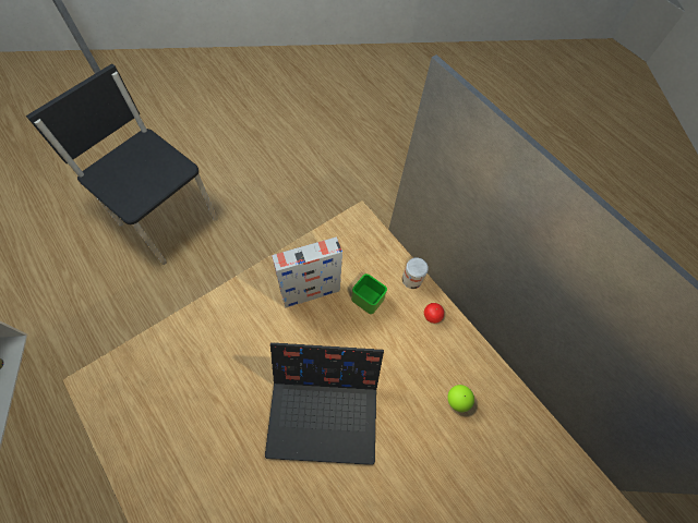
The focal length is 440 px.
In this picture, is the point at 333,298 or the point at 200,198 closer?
the point at 333,298

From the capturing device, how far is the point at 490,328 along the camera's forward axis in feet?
6.130

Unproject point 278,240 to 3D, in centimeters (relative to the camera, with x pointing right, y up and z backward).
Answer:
(-40.9, 12.4, -252.9)

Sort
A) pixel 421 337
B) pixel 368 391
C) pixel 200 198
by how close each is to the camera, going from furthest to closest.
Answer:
1. pixel 200 198
2. pixel 421 337
3. pixel 368 391

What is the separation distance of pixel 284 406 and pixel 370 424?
0.271 m

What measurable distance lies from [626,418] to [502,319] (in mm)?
519

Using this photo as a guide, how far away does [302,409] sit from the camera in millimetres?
1346

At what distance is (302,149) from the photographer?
283.3 centimetres

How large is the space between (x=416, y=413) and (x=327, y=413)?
10.92 inches

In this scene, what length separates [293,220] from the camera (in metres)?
2.592

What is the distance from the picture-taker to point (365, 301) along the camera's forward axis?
1.435 m

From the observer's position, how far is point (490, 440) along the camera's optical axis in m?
1.342

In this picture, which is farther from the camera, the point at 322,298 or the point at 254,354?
the point at 322,298

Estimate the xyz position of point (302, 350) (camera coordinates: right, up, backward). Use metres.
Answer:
(-0.134, -0.257, -1.257)

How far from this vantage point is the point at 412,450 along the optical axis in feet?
4.329

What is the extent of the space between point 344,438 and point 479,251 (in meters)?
0.822

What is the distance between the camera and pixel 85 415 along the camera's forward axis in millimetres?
1321
